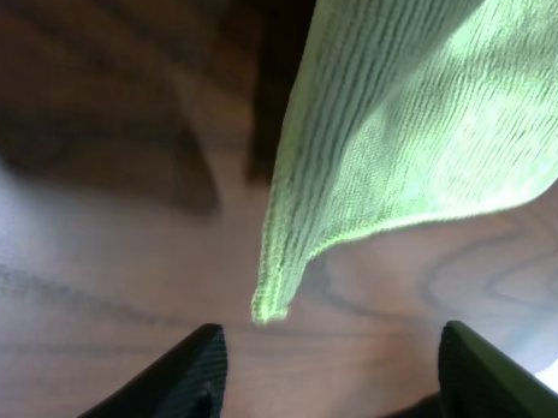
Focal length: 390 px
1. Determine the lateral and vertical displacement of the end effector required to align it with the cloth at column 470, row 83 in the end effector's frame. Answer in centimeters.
Move 4.6 cm right and 5.2 cm up.
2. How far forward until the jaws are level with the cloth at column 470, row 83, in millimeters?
Around 54 mm to go.
